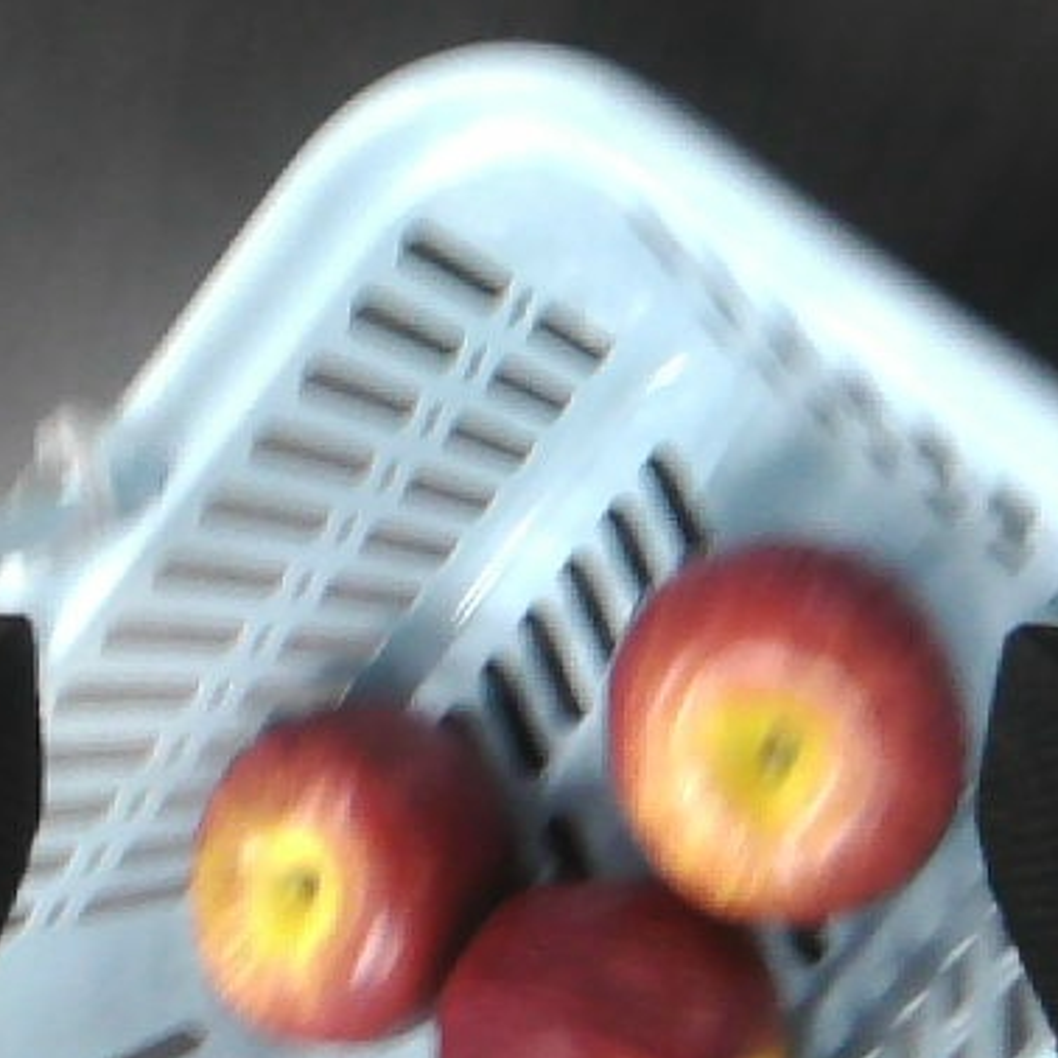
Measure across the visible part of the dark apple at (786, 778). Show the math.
Physical size ≈ 7.8 cm
Edges: (786, 547), (786, 919)
Apparent size = 919 - 547 = 372 px
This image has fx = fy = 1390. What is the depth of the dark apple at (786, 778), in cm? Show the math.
Distance from the camera = focal length · physical size / apparent size = 1390 · 7.8 / 372 = 29.1 cm
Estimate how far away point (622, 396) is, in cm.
35.6
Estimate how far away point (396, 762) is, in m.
0.330
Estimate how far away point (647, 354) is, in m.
0.346
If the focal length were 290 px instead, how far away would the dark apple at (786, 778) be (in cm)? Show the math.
Distance from the camera = focal length · physical size / apparent size = 290 · 7.8 / 372 = 6.1 cm
